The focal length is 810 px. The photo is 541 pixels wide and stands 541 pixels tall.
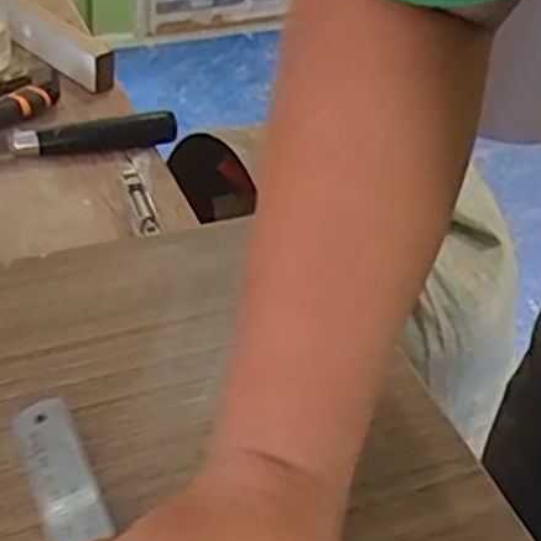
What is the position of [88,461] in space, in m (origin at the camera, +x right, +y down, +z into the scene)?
(-0.089, 0.094, 0.382)

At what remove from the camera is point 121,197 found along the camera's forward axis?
579mm

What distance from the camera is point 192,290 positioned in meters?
0.479

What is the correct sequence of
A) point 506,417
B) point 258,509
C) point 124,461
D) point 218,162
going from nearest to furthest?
point 258,509, point 124,461, point 506,417, point 218,162

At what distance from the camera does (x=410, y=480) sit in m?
0.402

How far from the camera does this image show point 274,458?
1.039ft

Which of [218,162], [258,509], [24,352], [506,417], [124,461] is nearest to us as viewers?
[258,509]

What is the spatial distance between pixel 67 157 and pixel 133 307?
202 mm

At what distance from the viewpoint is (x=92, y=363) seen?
0.429m

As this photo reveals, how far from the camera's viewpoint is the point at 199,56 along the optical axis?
242.7 cm

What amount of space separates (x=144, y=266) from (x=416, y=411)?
7.12 inches

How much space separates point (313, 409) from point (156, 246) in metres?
0.211

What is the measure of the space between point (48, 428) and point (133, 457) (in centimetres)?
4.5

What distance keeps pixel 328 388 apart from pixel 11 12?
1.732 feet

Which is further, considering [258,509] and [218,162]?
[218,162]

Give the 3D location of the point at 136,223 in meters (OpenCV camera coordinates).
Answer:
(-0.090, -0.031, 0.541)

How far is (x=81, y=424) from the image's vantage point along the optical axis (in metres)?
0.396

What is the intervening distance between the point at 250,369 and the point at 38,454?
122 mm

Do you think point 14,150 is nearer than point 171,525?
No

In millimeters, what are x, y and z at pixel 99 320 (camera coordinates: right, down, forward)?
(-97, 28, 451)

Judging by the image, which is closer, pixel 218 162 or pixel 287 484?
pixel 287 484

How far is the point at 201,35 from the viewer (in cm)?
252.5

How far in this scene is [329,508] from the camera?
0.311m
